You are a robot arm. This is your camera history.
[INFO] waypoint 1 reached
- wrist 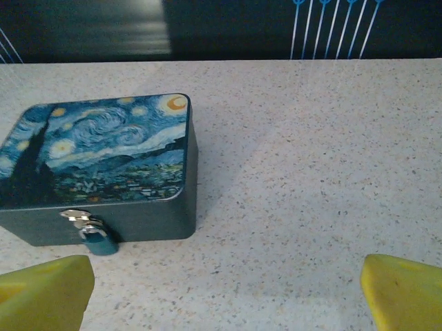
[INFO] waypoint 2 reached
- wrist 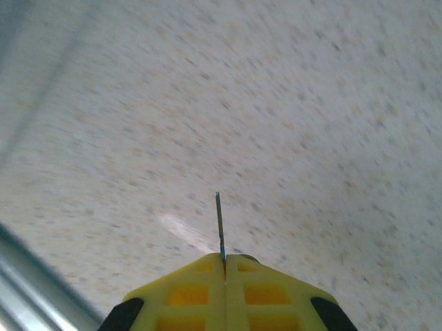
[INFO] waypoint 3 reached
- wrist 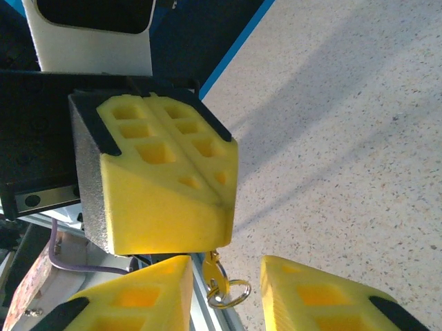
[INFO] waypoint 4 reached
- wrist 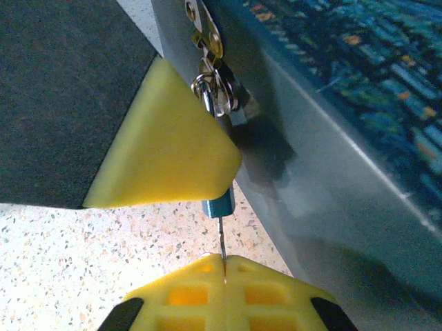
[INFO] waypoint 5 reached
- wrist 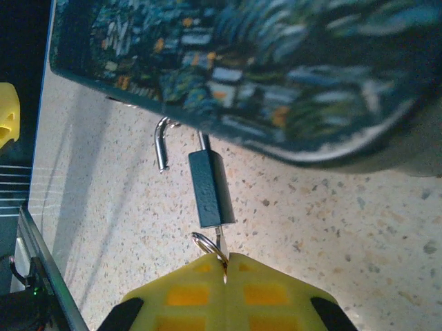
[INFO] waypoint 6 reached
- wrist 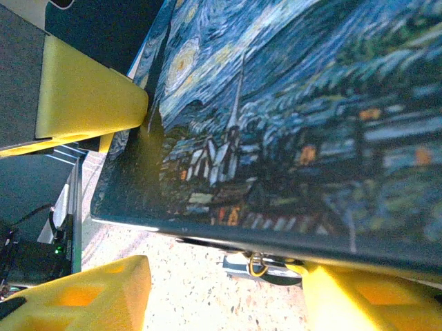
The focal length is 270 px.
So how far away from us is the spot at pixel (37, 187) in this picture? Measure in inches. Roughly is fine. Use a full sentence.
In camera coordinates, the spot at pixel (37, 187) has a depth of 26 in.
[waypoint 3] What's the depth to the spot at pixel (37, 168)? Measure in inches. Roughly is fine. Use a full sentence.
The spot at pixel (37, 168) appears at a camera distance of 4 in.
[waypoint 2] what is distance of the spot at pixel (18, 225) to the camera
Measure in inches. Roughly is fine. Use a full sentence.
Measured from the camera, the spot at pixel (18, 225) is 10 in away.
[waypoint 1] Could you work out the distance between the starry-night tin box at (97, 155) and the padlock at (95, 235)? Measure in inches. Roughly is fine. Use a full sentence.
The segment joining the starry-night tin box at (97, 155) and the padlock at (95, 235) has a length of 3 in.
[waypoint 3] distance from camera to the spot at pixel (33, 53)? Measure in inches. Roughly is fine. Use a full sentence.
The camera's distance to the spot at pixel (33, 53) comes out to 6 in.
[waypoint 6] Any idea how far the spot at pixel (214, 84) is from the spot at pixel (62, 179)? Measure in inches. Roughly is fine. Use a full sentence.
The estimated distance from the spot at pixel (62, 179) to the spot at pixel (214, 84) is 29 in.
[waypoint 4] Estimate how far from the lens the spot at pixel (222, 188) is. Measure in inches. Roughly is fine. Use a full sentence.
The camera's distance to the spot at pixel (222, 188) comes out to 3 in.
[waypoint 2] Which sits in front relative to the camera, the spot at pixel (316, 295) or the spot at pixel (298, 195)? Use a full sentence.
In the depth comparison of the spot at pixel (316, 295) and the spot at pixel (298, 195), the closer one is the spot at pixel (316, 295).
